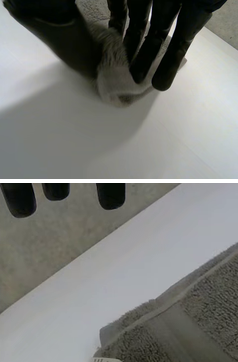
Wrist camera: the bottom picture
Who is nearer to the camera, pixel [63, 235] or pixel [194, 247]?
Pixel [194, 247].
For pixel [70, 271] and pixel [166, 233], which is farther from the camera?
Pixel [70, 271].
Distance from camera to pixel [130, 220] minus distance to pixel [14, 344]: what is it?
About 182 mm.
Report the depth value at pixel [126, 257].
About 509 mm.
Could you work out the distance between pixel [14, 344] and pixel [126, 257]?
About 216 mm.
